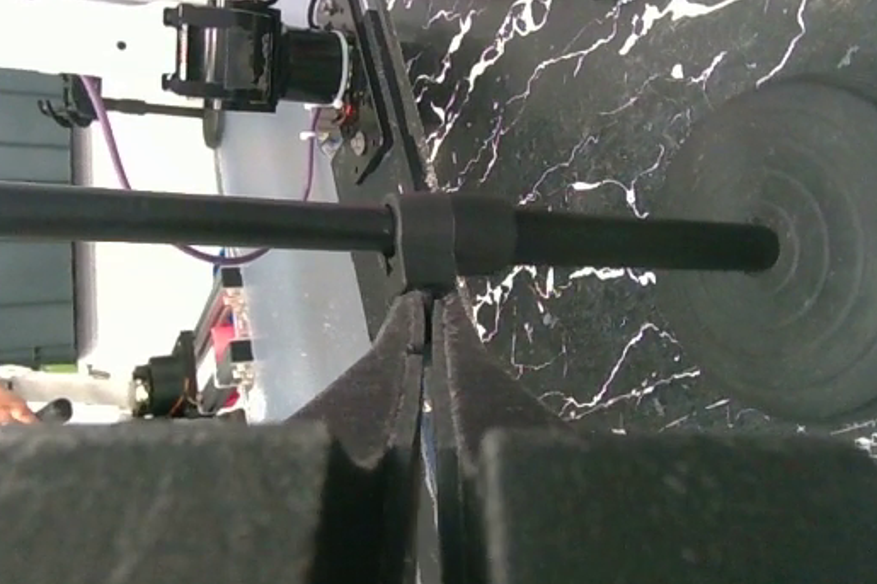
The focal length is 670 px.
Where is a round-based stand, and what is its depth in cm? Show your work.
Position in the image: (864, 315)
Edge pixels: (819, 77), (819, 421)
Span in the image = 421 - 77 = 344 px
Physical span ≈ 10.8 cm
Distance from the camera = focal length × physical span / span in the image = 670 × 10.8 / 344 = 21.0 cm
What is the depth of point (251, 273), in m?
0.90
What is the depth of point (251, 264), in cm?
89.8
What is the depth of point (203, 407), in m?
1.09
